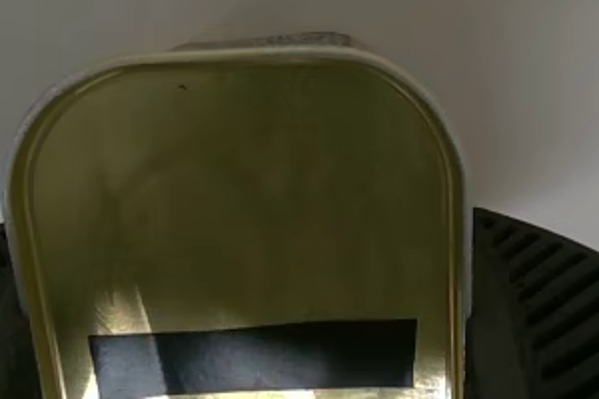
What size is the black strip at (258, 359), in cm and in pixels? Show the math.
True size: about 3.9 cm
Edge pixels: (95, 368), (414, 351)
Size in the image = sqrt((414 - 95)^2 + (368 - 351)^2) = 319 px
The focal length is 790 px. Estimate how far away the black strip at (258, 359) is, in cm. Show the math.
Distance from the camera = focal length * true size / size in the image = 790 * 3.9 / 319 = 9.7 cm
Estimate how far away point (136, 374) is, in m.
0.095
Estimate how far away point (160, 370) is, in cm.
9.5
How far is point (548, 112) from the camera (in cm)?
14.0
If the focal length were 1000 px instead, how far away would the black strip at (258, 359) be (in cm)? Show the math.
Distance from the camera = focal length * true size / size in the image = 1000 * 3.9 / 319 = 12.2 cm
